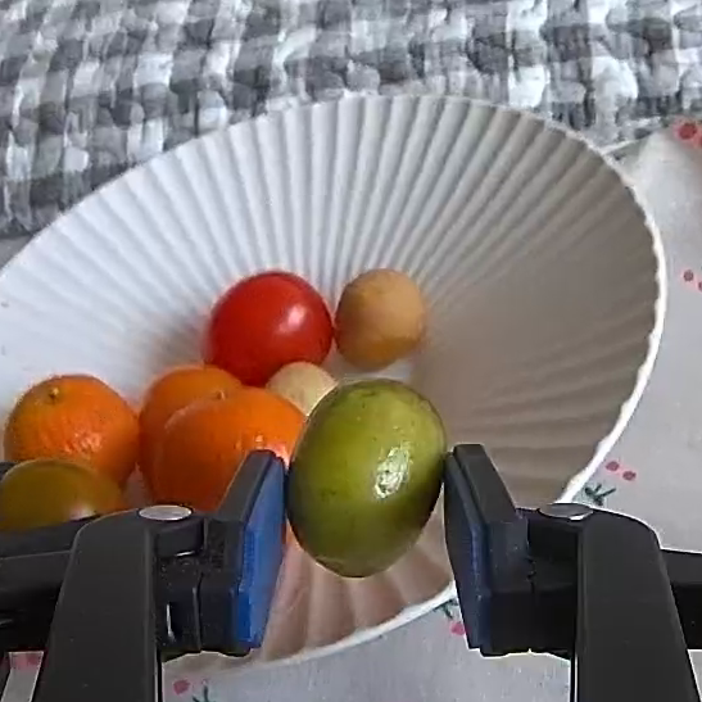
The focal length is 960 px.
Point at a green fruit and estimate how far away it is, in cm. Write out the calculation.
Position in the image: (370, 456)
Edges: (326, 567), (404, 386)
Span in pixels = √((404 - 326)² + (567 - 386)²) = 197 px
Physical span ≈ 3.0 cm
Depth = focal length · physical span / span in pixels = 960 · 3.0 / 197 = 14.6 cm
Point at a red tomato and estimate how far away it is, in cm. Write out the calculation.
Position in the image: (271, 324)
Edges: (203, 350), (325, 304)
Span in pixels = √((325 - 203)² + (350 - 304)²) = 130 px
Physical span ≈ 3.8 cm
Depth = focal length · physical span / span in pixels = 960 · 3.8 / 130 = 28.1 cm
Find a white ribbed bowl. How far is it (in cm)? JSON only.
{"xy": [528, 241], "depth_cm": 27.3}
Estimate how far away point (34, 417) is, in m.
0.235
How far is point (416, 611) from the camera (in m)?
0.173
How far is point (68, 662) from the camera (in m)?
0.067
